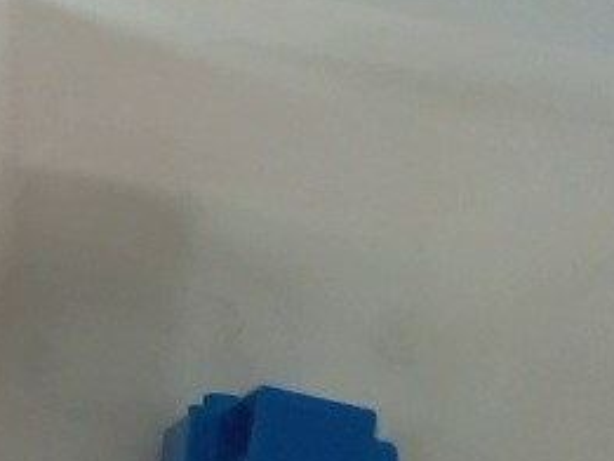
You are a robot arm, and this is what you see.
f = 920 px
Is the camera more than 30 cm away from the spot at pixel (67,417)? Answer yes or no.
=> No
How far back from the lens is the spot at pixel (147,313) (cm)?
=> 20.3 cm
How far is the spot at pixel (1,299) from me, looking through this camera (cm)?
=> 19.4 cm
Please determine how far apart the spot at pixel (264,38) and the spot at pixel (478,424) are. (Unit: cm)
=> 11.3 cm
Work out how far the spot at pixel (443,332) is from the spot at pixel (1,299). (Unit: cm)
=> 10.1 cm
Please determine whether the spot at pixel (107,125) is closer to the camera than the spot at pixel (443,332). Answer yes or no.
=> Yes
How far does the camera sit from the spot at pixel (264,38) (cm)?
=> 14.4 cm
How far into the scene is the spot at pixel (478,424), counting from the camera (cm)?
=> 21.7 cm
